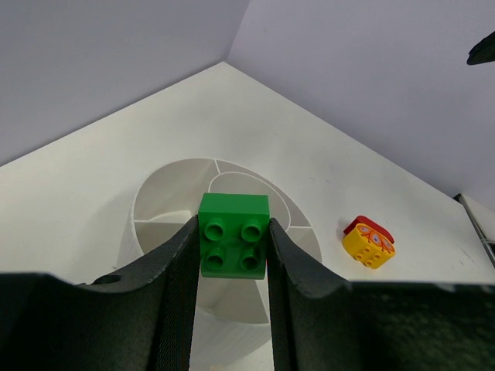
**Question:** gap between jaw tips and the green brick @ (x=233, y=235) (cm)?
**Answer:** 1.5 cm

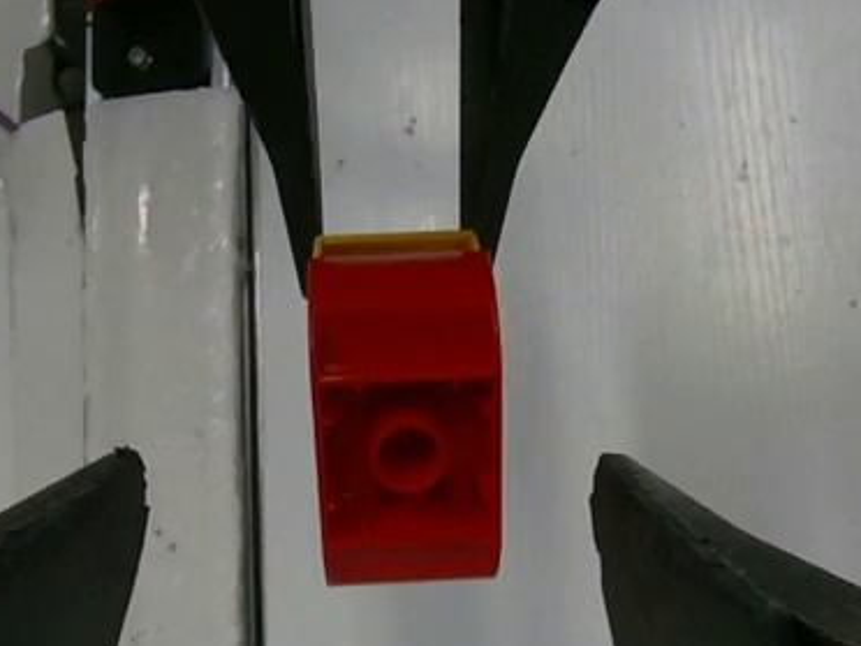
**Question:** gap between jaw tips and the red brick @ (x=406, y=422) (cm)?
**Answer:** 1.1 cm

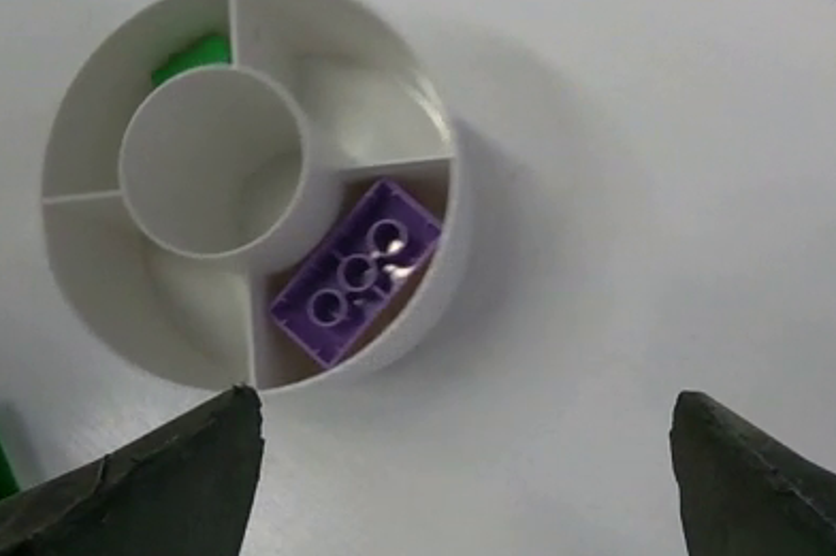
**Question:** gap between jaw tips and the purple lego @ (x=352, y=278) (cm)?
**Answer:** 15.8 cm

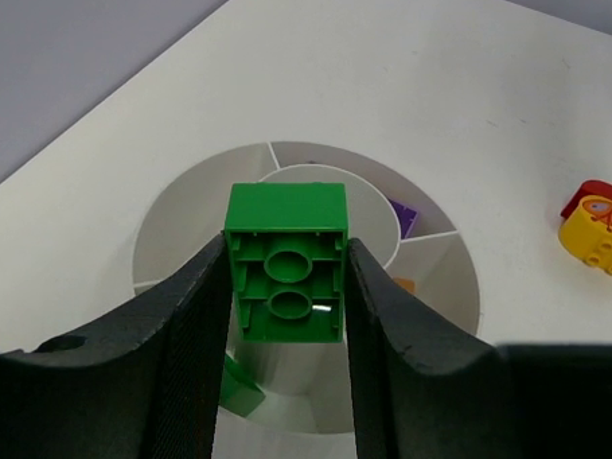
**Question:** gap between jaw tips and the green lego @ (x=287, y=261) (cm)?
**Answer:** 0.5 cm

